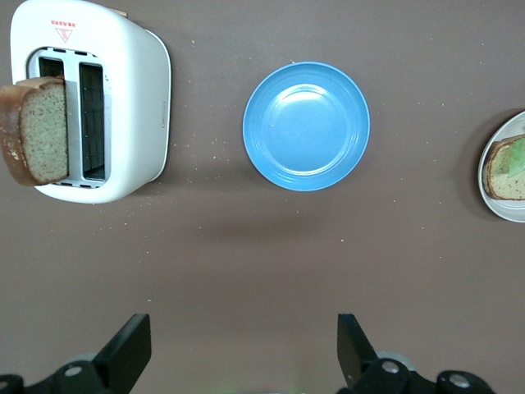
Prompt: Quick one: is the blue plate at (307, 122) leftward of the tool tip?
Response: nope

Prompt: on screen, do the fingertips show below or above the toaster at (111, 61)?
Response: below

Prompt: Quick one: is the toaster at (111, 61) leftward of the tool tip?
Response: yep

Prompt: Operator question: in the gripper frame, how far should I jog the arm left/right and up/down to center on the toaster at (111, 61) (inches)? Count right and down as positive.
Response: [-6, -8]

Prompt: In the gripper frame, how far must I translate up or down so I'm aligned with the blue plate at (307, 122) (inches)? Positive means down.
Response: -6

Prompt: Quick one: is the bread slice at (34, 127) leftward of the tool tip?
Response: yep

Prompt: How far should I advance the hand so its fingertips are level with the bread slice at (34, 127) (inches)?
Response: 6

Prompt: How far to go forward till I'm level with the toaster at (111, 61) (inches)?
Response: 7

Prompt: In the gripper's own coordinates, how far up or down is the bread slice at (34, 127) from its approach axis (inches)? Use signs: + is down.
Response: -5

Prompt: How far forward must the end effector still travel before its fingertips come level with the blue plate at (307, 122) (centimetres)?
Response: 36

